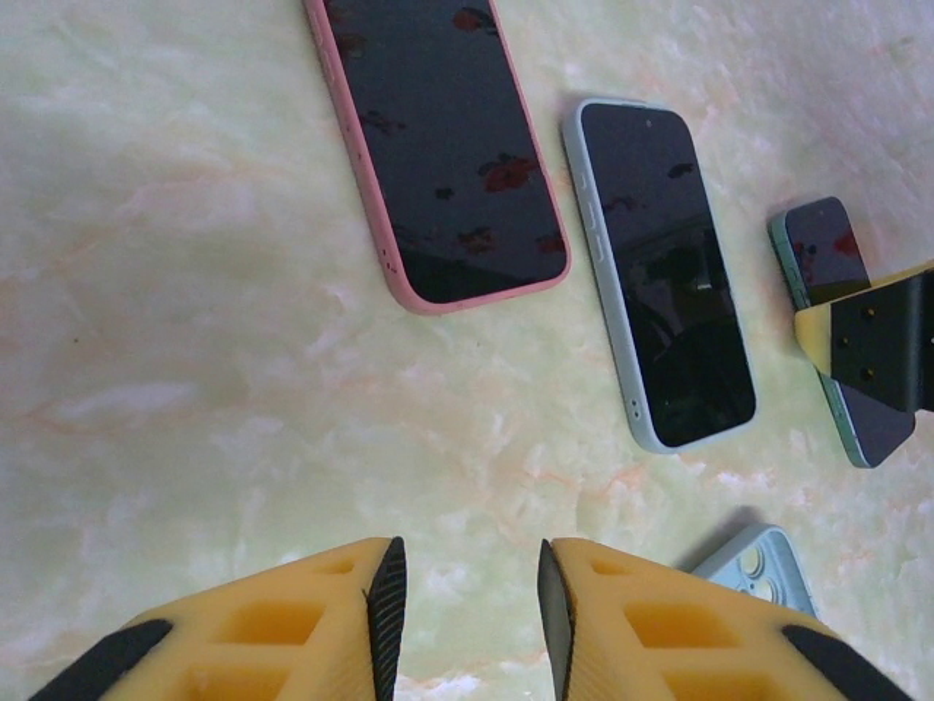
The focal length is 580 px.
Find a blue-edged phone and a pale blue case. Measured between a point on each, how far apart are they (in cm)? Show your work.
Blue-edged phone: at (664, 278), depth ≈ 24.1 cm
Pale blue case: at (759, 567), depth ≈ 25.2 cm
Gap in the image plane ≈ 13.5 cm
Depth gap = 25.2 - 24.1 = 1.1 cm
Distance = √(gap in the image plane² + depth gap²) = √(13.5² + 1.1²) = 13.5 cm
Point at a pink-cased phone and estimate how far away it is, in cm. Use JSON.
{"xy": [438, 146], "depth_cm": 19.7}
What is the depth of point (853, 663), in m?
0.06
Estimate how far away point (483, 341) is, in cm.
20.3
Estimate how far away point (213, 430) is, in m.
0.15
